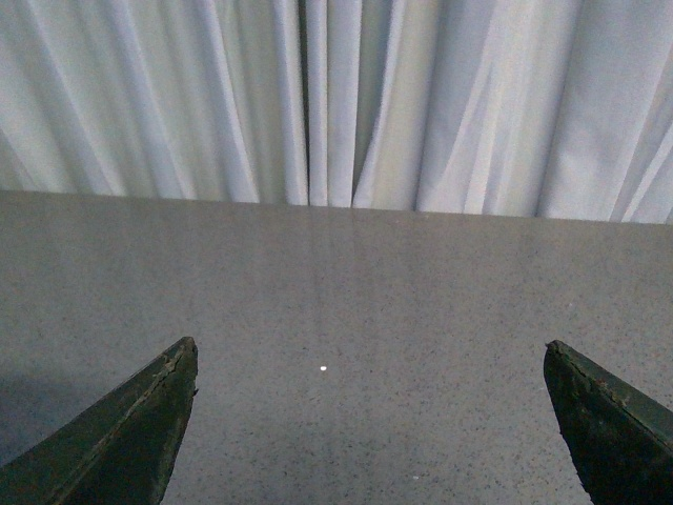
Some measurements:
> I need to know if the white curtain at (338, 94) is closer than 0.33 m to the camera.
no
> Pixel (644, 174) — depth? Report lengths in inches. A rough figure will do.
22 in
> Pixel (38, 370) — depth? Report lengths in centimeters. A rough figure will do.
40 cm
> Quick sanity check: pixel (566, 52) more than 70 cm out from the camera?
no
